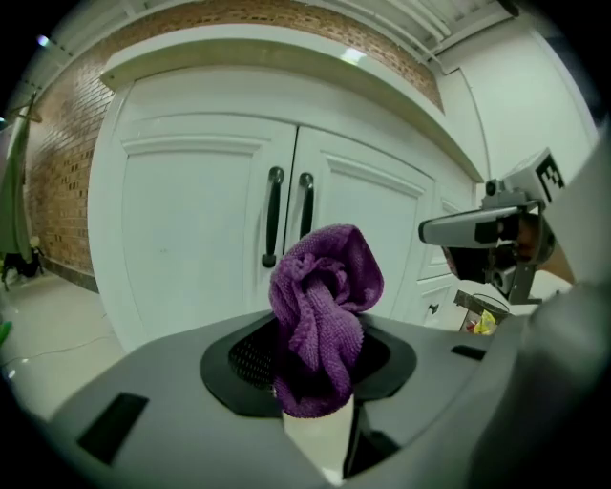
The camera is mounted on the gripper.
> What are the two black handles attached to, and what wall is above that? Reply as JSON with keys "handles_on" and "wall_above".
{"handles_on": "white cabinet doors", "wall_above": "brick wall"}
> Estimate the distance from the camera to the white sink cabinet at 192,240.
15.5 cm
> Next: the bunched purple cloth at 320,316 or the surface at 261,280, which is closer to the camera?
the bunched purple cloth at 320,316
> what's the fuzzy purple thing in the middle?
a bunched-up cloth or towel
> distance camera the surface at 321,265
8.8 cm
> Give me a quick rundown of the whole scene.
Fisheye view from a grey gripper with a crumpled purple cloth at its front, facing a white cabinet with two doors and black handles. There's a brick wall behind and a shiny pale floor, with something green hanging on the left. On the right is some grey and black robotic hardware with a black-and-white square marker.
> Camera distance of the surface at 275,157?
16.0 cm
